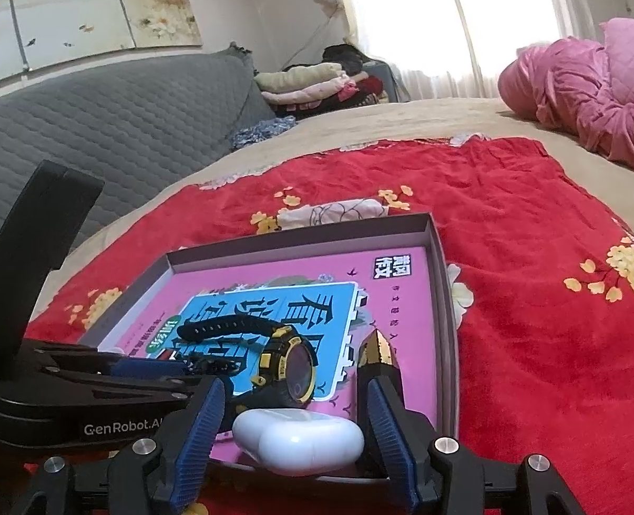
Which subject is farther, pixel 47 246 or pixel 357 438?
pixel 357 438

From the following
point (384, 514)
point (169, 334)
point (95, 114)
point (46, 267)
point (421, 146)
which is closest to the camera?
point (46, 267)

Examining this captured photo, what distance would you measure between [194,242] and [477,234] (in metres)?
0.361

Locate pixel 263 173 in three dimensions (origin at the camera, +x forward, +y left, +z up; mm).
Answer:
(685, 115, 184)

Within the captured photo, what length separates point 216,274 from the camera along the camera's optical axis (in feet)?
1.119

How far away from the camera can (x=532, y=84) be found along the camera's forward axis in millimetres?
657

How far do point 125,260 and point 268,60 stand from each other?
8.224 ft

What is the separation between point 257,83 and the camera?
5.833 feet

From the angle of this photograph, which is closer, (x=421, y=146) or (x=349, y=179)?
(x=349, y=179)

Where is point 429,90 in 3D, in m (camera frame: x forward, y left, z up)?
(2.385, -0.959, 1.443)

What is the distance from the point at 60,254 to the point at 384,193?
14.61 inches

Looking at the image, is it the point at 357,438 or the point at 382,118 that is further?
the point at 382,118

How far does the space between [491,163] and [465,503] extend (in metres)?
0.496

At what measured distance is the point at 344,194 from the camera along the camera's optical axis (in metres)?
0.458

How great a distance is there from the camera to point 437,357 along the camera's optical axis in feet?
0.562

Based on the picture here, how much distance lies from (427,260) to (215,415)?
8.38 inches

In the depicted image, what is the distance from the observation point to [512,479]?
60 mm

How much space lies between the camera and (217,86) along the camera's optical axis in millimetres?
1410

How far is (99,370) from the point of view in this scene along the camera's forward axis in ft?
0.509

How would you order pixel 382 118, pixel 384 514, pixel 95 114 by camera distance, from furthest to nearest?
pixel 382 118 > pixel 95 114 > pixel 384 514

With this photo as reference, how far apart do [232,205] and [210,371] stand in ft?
1.339

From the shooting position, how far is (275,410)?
13.2cm

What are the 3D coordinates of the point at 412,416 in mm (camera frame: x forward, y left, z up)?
(87, -30, -47)
